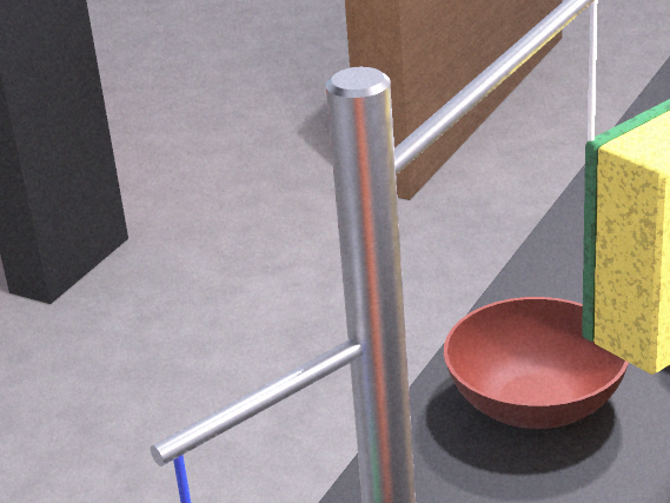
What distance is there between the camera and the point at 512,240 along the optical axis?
2811 millimetres

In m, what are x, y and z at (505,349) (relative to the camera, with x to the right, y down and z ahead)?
(0.135, 0.077, 1.153)

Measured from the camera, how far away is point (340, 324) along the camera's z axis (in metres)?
2.616

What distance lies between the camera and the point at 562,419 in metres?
1.052

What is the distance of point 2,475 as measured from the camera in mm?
2329

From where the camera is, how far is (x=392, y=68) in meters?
2.824

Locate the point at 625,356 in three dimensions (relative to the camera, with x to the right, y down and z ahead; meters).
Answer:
(0.124, 0.045, 0.621)

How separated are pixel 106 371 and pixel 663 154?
205.8 cm

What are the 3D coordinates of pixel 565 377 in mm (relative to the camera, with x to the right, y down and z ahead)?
(180, 98, 1135)

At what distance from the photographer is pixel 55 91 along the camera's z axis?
8.617ft

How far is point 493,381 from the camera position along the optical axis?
3.731 ft

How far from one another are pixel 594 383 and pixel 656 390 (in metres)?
0.049

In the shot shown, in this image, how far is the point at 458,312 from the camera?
2619mm

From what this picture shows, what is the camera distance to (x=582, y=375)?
1130mm
